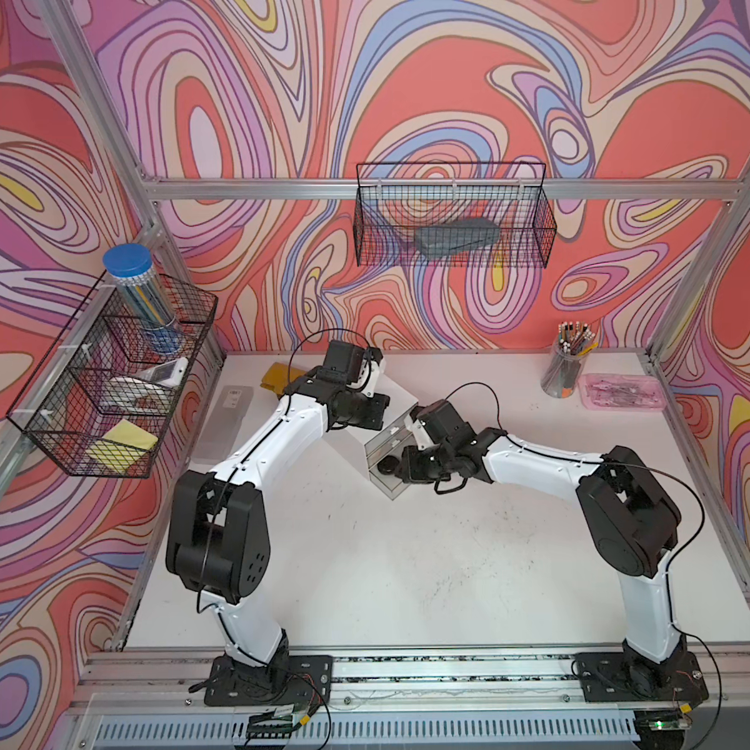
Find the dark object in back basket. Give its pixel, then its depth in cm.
(470, 230), 89.2 cm
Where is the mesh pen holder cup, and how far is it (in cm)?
(561, 373), 108.8 cm
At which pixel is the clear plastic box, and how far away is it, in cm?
(234, 400), 109.0 cm
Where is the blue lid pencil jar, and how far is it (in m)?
(132, 267), 0.711 m
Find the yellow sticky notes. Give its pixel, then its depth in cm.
(124, 444), 63.9 cm
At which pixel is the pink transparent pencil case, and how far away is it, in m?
(602, 392), 1.132 m
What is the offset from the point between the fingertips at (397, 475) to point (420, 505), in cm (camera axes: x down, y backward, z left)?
6.9, -3.4, -4.7
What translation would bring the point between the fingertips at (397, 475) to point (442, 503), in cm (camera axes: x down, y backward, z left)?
6.4, -3.0, -9.4
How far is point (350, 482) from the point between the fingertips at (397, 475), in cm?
12.2
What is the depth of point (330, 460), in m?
1.03
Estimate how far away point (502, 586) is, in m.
0.85
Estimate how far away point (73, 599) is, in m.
0.75
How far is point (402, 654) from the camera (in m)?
0.78
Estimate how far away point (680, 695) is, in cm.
73.1
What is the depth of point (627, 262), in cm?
107.4
